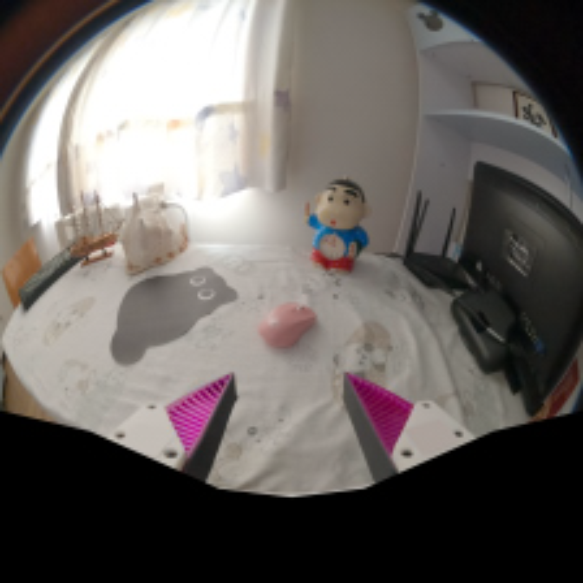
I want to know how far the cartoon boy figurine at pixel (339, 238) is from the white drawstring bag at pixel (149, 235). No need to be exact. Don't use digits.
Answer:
forty-six centimetres
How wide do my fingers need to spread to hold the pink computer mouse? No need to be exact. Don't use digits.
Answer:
six centimetres
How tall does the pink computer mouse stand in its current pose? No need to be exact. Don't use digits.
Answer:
three centimetres
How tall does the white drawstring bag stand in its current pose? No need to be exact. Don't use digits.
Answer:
fifteen centimetres
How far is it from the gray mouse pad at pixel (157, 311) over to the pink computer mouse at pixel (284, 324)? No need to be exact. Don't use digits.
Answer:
twenty-five centimetres
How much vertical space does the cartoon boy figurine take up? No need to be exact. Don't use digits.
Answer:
twenty-one centimetres
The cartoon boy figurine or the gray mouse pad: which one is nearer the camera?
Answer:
the gray mouse pad
